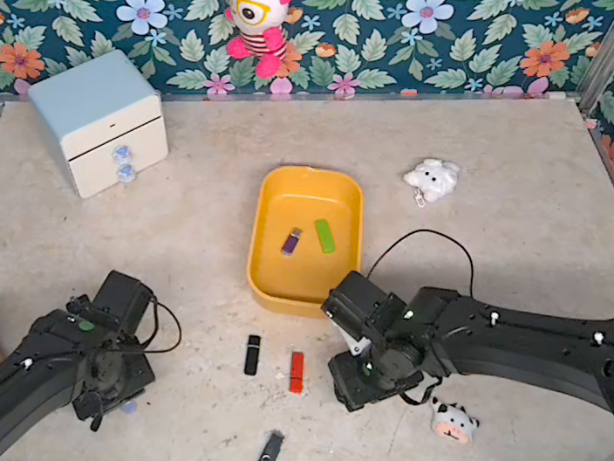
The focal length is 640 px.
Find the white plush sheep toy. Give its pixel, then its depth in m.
(434, 181), 1.065 m
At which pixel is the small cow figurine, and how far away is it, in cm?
(454, 423), 82.5 cm
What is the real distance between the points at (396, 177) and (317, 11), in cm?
32.1
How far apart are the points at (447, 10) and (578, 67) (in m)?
0.308
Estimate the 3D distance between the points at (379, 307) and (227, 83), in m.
0.645
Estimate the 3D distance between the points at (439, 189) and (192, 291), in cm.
43.6
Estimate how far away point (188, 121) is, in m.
1.195
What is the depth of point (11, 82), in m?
1.244
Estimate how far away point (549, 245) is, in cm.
103.0
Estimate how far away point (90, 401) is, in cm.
78.0
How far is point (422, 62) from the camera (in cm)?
120.8
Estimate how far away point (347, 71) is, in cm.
122.7
